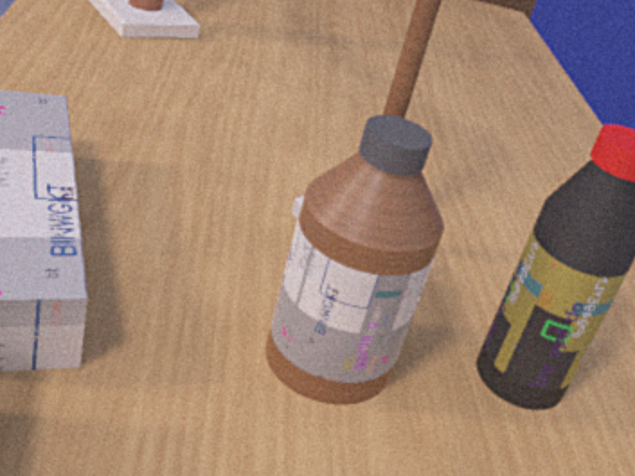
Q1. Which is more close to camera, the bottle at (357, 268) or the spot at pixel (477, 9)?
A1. bottle at (357, 268)

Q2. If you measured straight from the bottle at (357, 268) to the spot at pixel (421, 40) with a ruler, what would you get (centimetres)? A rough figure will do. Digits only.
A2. 15

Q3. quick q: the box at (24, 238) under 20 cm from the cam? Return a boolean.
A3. false

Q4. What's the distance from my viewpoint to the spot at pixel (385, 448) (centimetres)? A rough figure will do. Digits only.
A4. 38

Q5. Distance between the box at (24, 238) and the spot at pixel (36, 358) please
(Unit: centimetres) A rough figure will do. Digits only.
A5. 5

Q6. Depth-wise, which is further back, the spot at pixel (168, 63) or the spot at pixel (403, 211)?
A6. spot at pixel (168, 63)

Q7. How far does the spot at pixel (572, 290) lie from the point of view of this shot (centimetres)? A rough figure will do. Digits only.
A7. 38

